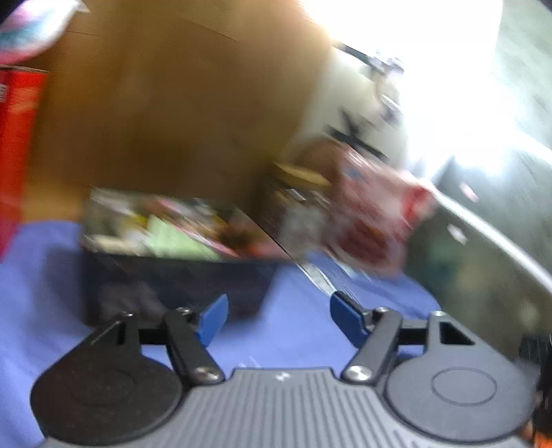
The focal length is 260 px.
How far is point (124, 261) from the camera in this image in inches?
6.75

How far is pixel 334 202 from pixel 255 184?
0.173m

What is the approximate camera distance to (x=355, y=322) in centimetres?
10.2

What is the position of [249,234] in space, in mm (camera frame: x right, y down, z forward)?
(-35, 14, 337)

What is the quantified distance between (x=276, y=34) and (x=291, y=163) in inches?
9.31

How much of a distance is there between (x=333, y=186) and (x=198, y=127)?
0.301m

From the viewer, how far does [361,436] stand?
1.43 inches

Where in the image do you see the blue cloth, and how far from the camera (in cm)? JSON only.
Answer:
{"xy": [297, 338], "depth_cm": 27.6}

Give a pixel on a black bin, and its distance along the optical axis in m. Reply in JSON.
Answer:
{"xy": [179, 276], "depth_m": 0.205}

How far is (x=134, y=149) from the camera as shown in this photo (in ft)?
1.034

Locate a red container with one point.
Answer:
[17,138]

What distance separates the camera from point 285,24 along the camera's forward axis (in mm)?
307

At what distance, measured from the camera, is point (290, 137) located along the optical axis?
1.427 feet

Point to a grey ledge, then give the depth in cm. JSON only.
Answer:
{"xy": [501, 241], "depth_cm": 45.5}

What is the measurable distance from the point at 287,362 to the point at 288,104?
375 millimetres

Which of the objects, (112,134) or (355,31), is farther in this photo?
(355,31)

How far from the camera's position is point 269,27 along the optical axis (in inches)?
11.85

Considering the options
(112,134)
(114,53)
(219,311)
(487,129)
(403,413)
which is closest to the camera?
(403,413)

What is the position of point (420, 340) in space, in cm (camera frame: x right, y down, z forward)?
(5.5, 4.4, 7.9)

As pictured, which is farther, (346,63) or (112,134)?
(346,63)

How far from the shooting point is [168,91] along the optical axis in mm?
294
